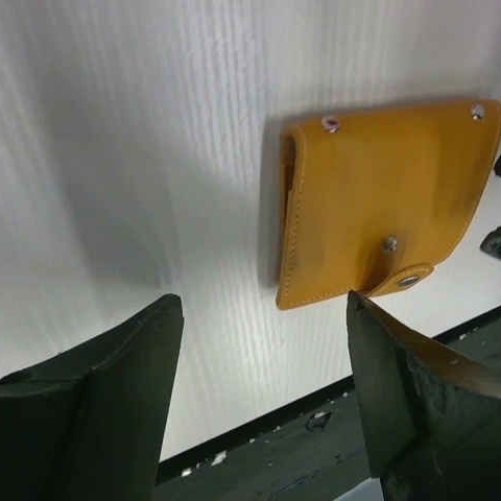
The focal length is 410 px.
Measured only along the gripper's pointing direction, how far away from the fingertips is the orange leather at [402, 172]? Approximately 1.9 in
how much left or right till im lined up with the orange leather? 2.2 in to the right
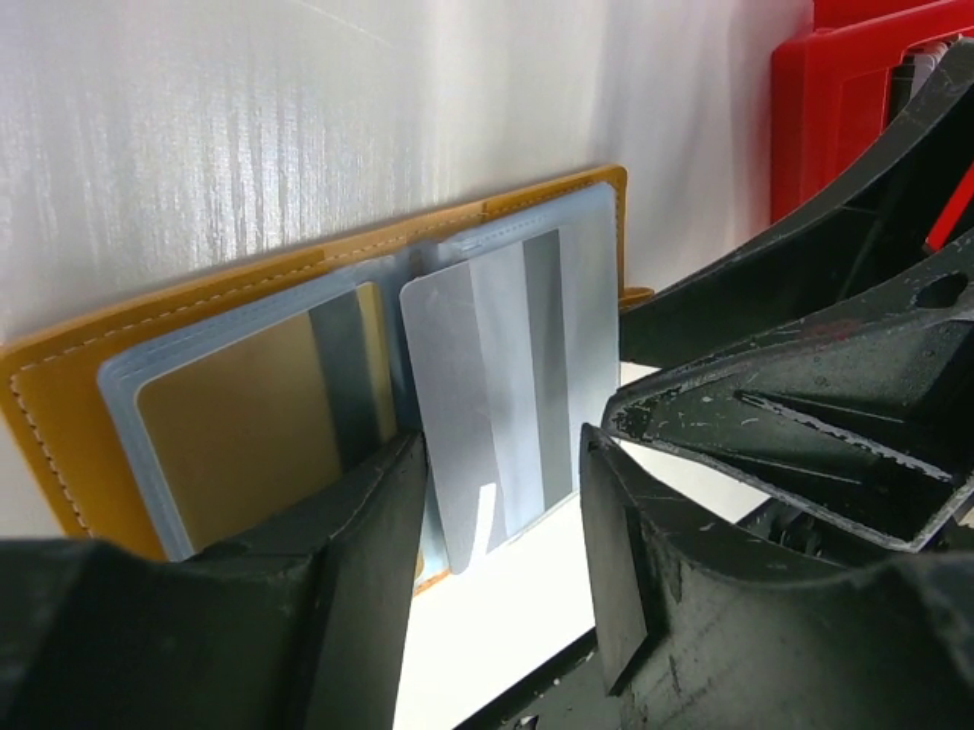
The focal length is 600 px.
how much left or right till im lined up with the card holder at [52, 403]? 2.8 in to the left
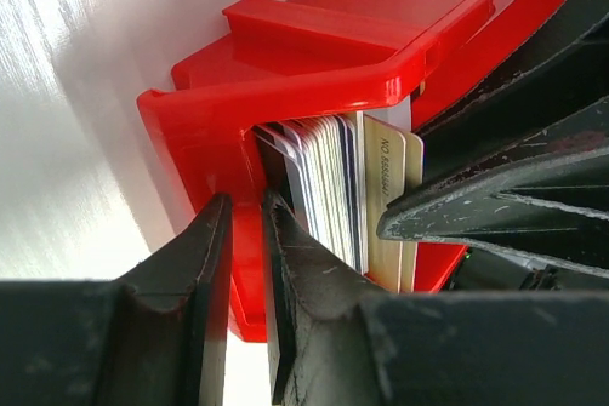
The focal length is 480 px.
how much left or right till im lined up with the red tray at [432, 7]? 2.2 in to the right
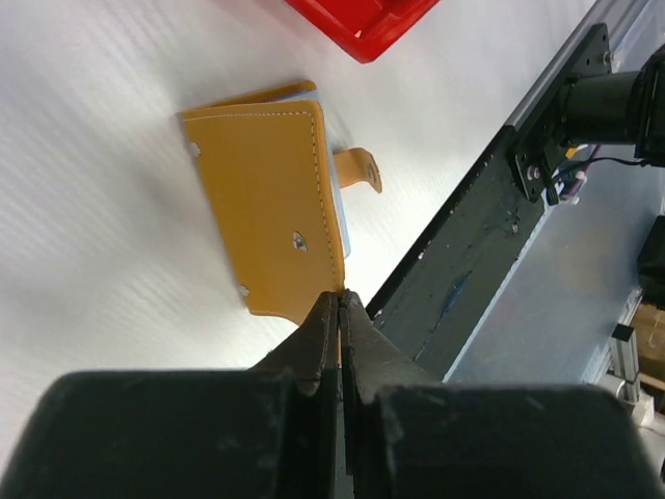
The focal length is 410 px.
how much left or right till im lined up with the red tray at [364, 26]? 0.4 in to the right
